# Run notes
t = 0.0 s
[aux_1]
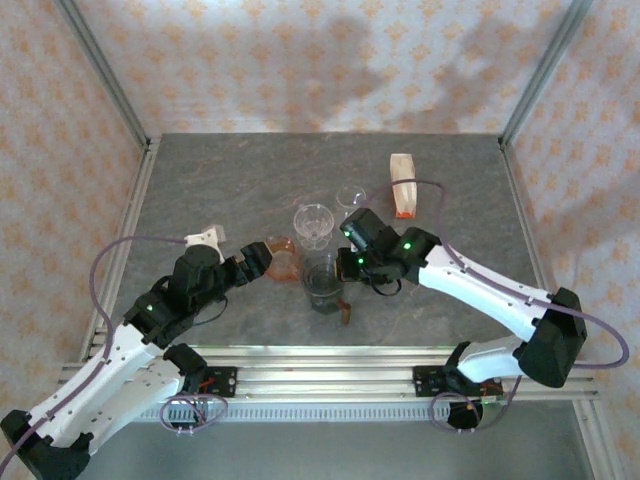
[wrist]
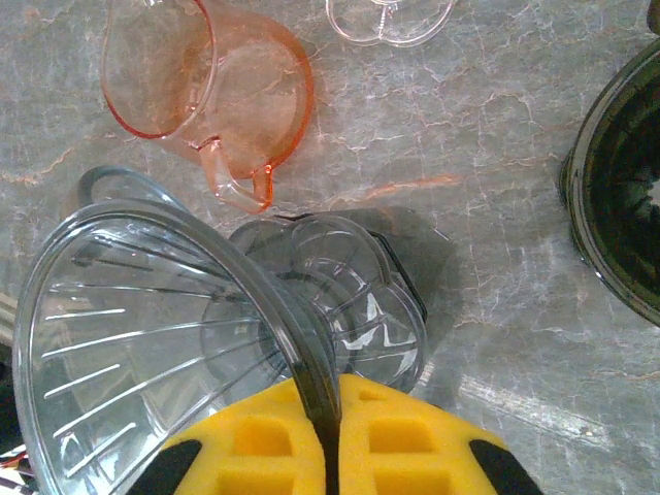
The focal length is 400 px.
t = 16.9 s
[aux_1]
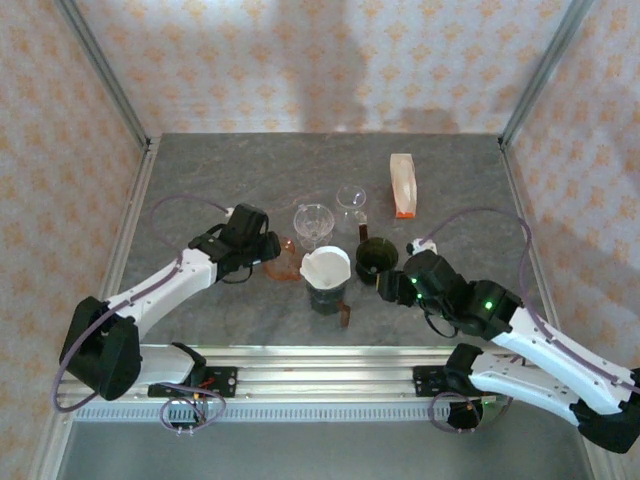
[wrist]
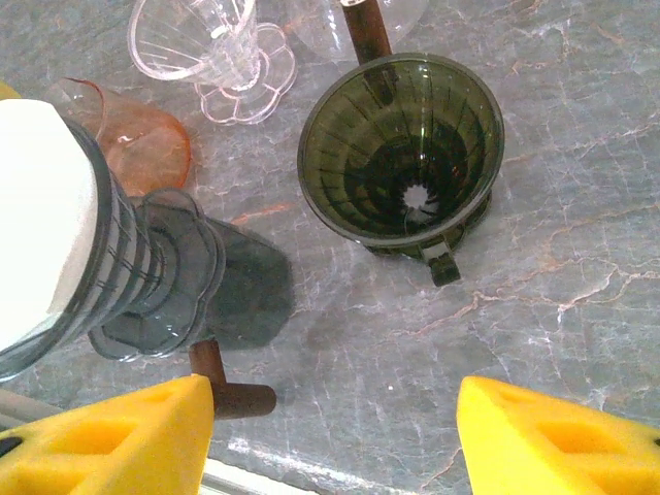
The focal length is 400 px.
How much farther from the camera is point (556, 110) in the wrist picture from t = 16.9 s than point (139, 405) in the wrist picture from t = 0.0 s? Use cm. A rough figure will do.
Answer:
12 cm
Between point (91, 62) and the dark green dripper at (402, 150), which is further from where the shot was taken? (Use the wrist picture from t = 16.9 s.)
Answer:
Point (91, 62)
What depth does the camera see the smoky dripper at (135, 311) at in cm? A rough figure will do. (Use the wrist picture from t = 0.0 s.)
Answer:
~13 cm
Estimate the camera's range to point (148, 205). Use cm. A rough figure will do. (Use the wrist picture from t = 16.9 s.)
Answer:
~22 cm
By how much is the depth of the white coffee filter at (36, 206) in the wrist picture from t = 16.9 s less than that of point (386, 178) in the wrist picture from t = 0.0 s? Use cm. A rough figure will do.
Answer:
11 cm
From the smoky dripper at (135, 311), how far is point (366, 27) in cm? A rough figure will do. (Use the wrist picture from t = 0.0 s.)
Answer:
~21 cm
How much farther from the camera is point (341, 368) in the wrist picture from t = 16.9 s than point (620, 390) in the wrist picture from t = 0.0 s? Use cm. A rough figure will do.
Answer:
7 cm
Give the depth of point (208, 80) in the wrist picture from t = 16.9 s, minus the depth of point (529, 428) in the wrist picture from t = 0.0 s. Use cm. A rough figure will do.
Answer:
7 cm
